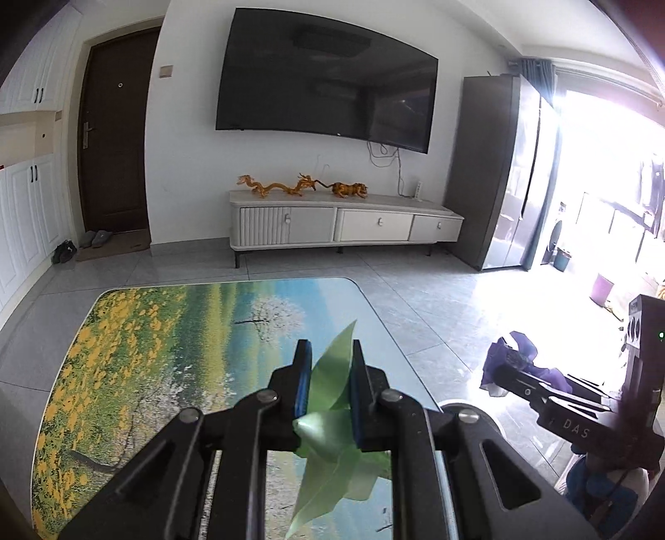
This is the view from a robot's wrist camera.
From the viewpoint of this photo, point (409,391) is 317 millimeters away.
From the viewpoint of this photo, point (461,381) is 892 millimeters away.
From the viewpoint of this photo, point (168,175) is 1278 millimeters away.
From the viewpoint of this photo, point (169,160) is 1229 millimeters away.
